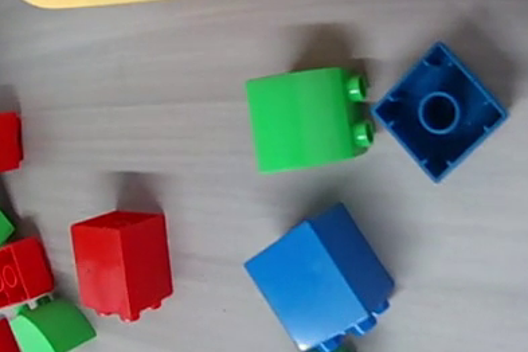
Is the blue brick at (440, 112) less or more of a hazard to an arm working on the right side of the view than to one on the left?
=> more
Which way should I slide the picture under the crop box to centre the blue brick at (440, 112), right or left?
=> left
